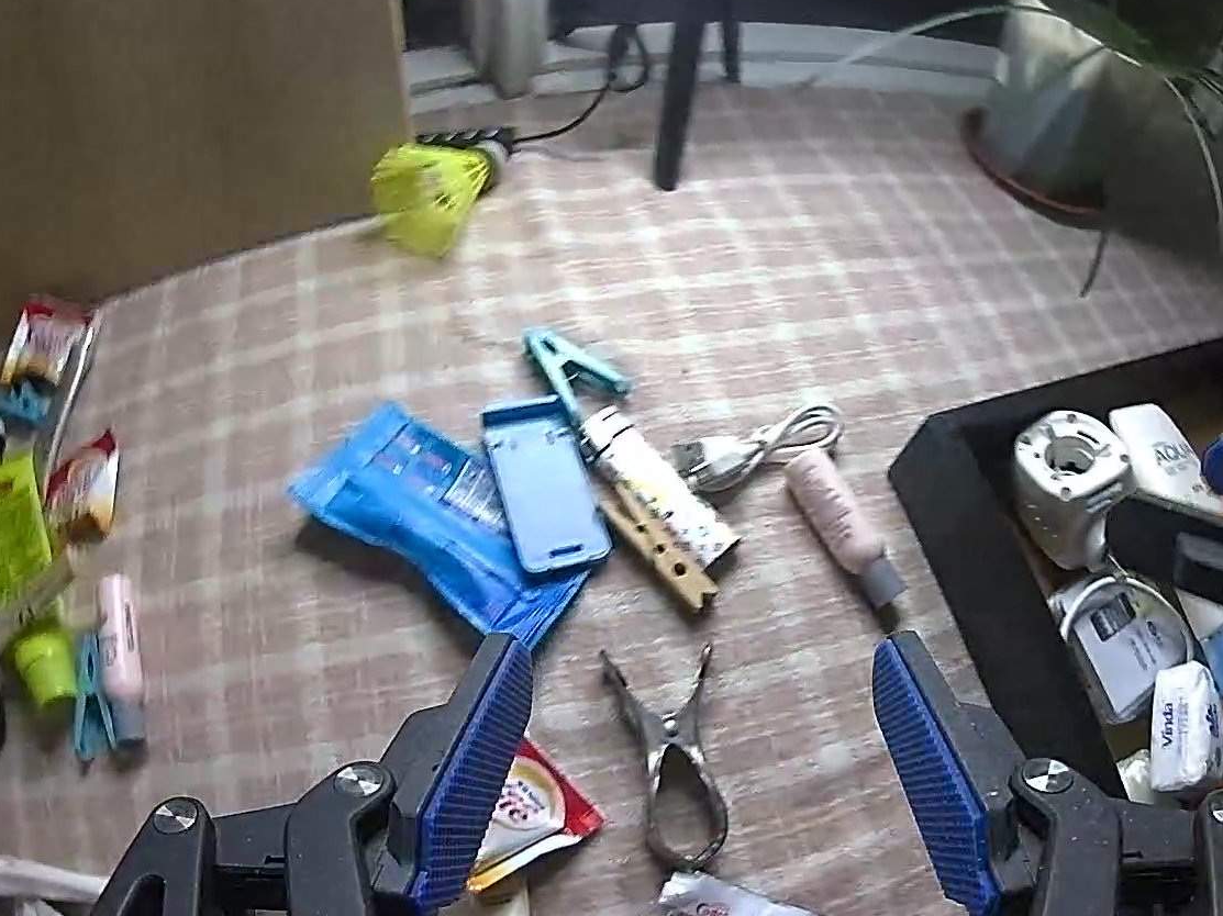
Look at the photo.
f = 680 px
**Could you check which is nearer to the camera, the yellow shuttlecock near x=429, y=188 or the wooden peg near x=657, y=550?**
the wooden peg

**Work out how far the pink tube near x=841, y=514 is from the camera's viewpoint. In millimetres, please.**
271 millimetres

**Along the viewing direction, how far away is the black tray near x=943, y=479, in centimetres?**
26.5 centimetres

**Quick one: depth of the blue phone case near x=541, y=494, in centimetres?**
26.4 centimetres

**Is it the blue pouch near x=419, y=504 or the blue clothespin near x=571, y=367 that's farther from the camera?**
the blue clothespin

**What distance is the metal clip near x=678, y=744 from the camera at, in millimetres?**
230 millimetres

